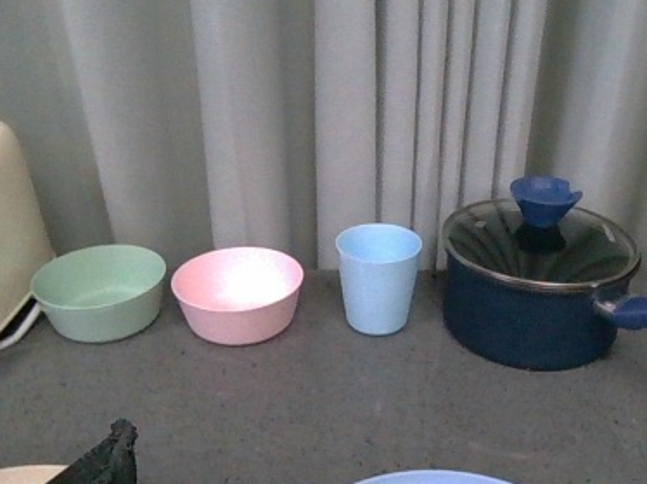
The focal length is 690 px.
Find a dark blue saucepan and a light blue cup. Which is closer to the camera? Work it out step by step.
Dark blue saucepan: at (538, 299), depth ≈ 53.6 cm
Light blue cup: at (384, 299), depth ≈ 59.4 cm
Depths: 53.6 < 59.4
Answer: dark blue saucepan
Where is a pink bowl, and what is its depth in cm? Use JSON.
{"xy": [234, 292], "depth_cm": 65.6}
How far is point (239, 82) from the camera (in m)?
0.62
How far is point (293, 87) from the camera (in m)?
0.66
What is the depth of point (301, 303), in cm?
66.1
